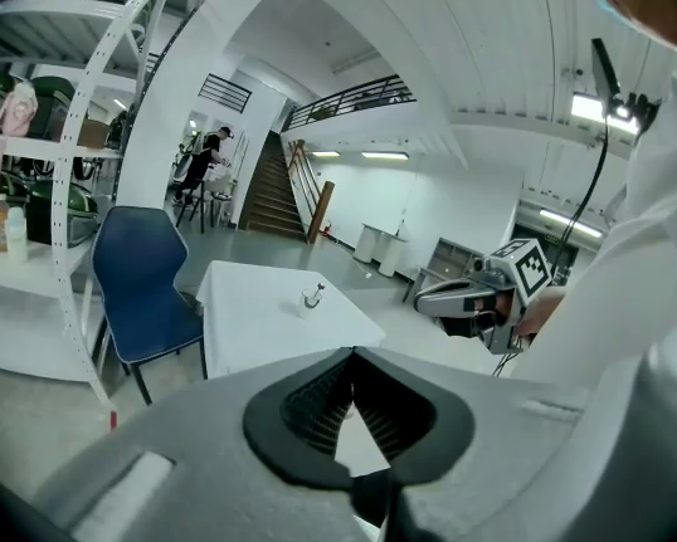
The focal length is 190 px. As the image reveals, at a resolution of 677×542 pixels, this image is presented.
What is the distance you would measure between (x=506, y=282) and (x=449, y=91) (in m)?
2.680

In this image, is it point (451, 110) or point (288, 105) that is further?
point (288, 105)

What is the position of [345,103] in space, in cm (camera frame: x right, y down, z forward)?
(8.6, -421.8, 378.0)

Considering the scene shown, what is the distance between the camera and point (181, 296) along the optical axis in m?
0.861

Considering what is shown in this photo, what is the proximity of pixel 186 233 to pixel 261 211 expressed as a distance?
1.646 meters

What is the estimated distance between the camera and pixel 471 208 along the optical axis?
2735 mm

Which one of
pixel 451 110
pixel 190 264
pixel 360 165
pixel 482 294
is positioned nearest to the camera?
pixel 482 294

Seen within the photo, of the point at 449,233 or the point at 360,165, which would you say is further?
the point at 360,165

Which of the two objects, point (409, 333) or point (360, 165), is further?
point (360, 165)

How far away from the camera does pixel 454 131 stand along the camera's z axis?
2.016 meters

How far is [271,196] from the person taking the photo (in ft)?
12.969

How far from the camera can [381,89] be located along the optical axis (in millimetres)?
2889

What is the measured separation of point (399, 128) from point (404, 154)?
653 millimetres

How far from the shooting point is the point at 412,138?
2.979 m

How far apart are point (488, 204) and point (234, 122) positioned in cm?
743.8

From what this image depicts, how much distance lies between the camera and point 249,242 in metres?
2.581

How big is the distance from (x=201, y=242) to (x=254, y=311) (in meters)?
1.899

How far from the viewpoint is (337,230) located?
16.492ft

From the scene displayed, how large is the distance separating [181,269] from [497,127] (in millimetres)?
3448

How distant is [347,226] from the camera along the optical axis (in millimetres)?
4766

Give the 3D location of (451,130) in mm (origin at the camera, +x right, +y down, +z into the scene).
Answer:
(1475, -1876, 1874)

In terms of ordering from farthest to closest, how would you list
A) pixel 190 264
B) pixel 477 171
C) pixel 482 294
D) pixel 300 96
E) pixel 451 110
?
pixel 300 96 → pixel 477 171 → pixel 451 110 → pixel 190 264 → pixel 482 294

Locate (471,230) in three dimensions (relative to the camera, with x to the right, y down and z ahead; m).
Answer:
(2.257, -0.665, 2.739)
